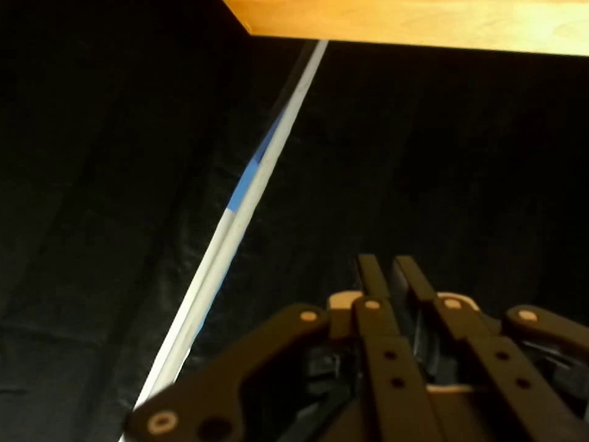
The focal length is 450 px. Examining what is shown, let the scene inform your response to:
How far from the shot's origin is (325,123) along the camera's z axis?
91.7 centimetres

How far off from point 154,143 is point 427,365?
2.408 feet

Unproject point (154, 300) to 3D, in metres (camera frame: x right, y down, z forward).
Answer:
(-0.264, 0.150, 0.854)

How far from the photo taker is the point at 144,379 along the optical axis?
879 mm

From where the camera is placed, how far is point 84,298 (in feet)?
2.46

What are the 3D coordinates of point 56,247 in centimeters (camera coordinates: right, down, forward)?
(-36.4, 4.1, 69.7)

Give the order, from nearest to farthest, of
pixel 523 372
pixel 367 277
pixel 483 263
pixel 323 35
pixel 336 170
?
pixel 523 372
pixel 367 277
pixel 323 35
pixel 483 263
pixel 336 170

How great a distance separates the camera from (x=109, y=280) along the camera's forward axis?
0.78 metres

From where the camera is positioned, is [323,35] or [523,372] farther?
[323,35]

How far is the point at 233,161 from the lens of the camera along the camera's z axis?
0.92 meters

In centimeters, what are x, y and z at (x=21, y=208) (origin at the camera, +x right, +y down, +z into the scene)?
(-38.7, -1.8, 64.8)

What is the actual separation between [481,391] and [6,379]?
783 millimetres

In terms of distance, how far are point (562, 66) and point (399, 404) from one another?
0.84m

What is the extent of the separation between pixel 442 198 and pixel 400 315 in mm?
655

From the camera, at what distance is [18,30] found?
60.3cm

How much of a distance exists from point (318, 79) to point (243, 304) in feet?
1.62

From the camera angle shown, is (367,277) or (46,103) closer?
(367,277)

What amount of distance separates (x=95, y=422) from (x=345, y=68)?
0.83 metres

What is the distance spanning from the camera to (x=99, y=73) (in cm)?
68.9

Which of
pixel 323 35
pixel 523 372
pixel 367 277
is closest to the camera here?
pixel 523 372

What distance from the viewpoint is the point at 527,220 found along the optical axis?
699 millimetres

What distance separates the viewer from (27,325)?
68.9 cm
